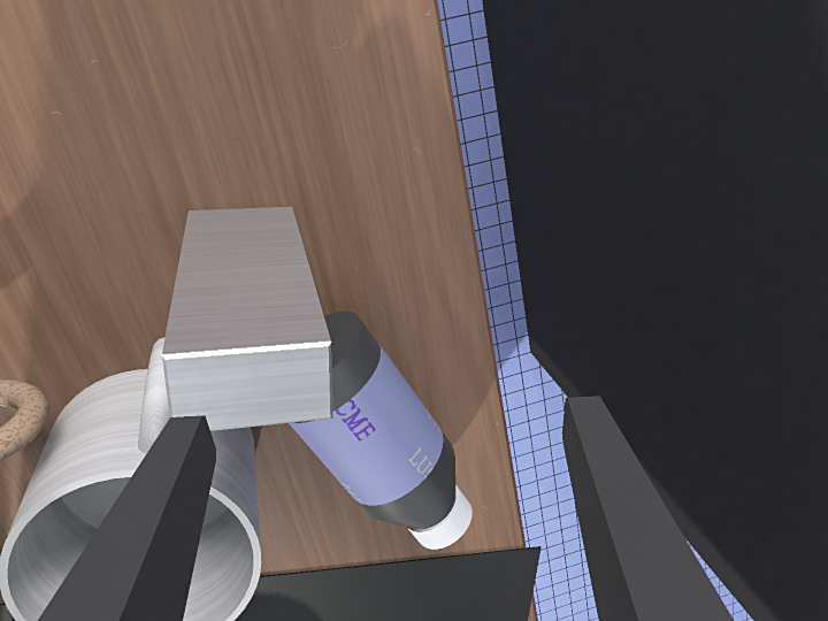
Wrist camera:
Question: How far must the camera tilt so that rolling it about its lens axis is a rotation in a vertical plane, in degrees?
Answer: 63

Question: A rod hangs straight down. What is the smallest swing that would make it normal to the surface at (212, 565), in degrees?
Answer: 90

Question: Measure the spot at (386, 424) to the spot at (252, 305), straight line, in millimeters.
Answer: 106

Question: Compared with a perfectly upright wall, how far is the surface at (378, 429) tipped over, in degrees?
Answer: 73

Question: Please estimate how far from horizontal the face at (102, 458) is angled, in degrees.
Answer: 90

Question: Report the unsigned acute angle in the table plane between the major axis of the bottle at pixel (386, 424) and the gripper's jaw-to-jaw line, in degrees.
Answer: 63

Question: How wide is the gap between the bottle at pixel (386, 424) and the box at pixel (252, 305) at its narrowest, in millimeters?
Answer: 28

